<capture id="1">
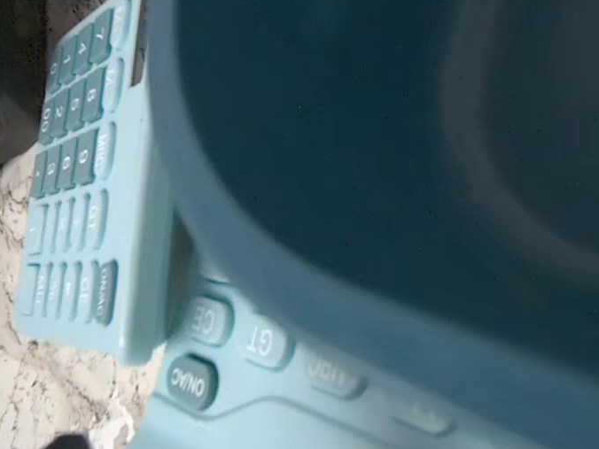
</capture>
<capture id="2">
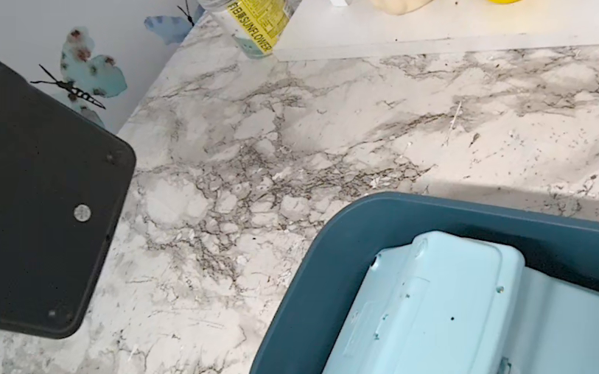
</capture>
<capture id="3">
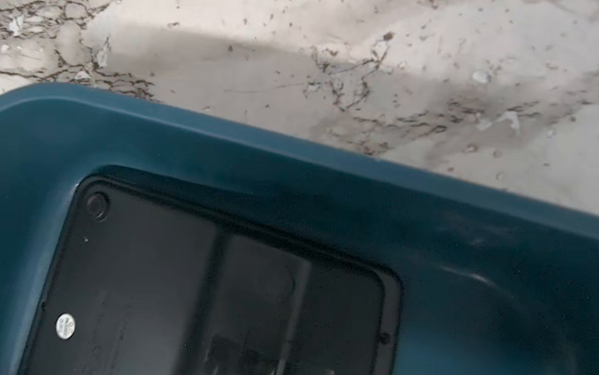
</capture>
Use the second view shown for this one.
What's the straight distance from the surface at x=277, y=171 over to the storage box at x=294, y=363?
22.8 centimetres or so.

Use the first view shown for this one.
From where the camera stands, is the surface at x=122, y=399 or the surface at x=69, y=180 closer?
The surface at x=69, y=180 is closer to the camera.

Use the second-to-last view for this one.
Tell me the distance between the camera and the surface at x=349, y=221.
Depth: 34.1 centimetres.

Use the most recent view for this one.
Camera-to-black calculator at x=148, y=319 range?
Around 15.1 centimetres.

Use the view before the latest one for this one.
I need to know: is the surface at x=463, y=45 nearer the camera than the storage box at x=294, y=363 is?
No

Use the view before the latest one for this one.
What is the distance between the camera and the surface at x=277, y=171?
52.4 centimetres or so.

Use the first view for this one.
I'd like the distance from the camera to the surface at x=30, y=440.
The camera is 26.5 centimetres from the surface at x=30, y=440.

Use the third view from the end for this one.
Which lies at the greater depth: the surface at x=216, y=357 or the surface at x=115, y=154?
The more distant is the surface at x=115, y=154.

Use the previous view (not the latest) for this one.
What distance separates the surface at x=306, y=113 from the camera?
About 54.9 centimetres from the camera.

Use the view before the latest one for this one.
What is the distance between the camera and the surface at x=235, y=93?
Maybe 65.9 centimetres.

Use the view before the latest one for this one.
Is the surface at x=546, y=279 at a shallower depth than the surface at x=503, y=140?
Yes

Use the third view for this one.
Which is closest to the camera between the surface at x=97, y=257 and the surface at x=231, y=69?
The surface at x=97, y=257 is the nearer one.

